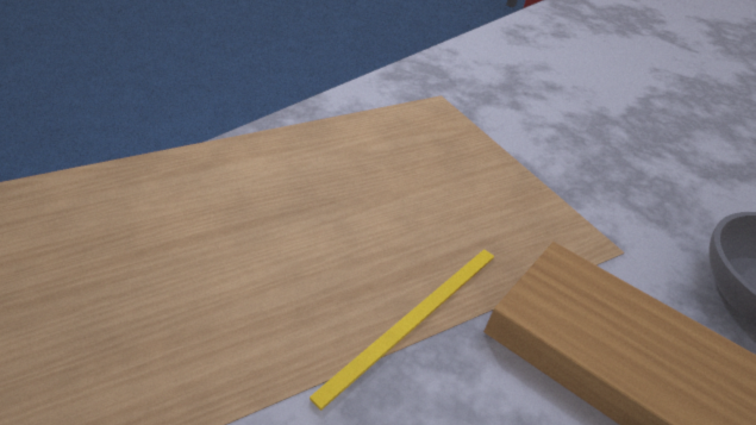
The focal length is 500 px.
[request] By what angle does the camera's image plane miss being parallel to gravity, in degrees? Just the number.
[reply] 41
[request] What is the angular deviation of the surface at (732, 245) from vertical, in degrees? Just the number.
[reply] 38
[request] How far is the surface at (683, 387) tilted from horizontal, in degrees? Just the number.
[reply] 0
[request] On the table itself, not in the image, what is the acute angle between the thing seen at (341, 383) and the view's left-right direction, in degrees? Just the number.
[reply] 47
